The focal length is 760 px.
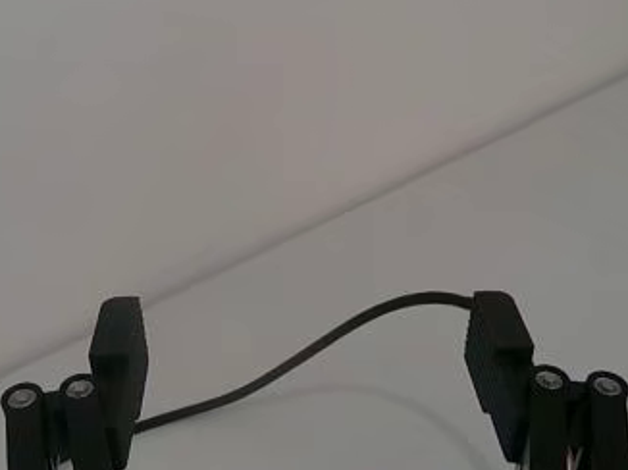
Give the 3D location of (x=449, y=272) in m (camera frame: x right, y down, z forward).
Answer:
(0.077, 0.022, 0.438)

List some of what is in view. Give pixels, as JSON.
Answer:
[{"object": "cable", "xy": [322, 339]}]

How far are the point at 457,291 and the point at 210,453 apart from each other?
0.16m

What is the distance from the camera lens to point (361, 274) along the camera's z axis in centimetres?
45.5

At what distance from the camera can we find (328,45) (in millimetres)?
483

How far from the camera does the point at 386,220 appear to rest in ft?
1.66

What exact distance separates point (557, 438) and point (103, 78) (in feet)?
1.09

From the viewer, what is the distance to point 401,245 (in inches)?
18.66

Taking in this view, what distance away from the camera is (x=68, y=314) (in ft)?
1.44

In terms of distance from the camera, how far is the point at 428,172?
1.814ft

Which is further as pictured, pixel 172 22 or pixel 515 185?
pixel 515 185

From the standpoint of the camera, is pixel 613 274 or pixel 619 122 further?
pixel 619 122

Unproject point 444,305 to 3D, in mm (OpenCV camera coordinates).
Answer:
(71, 38, 418)

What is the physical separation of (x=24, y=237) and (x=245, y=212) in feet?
0.46

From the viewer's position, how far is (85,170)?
41.8 centimetres

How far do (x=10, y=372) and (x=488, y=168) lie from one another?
34.3cm

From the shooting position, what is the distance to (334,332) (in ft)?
1.35

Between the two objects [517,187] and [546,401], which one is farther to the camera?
[517,187]
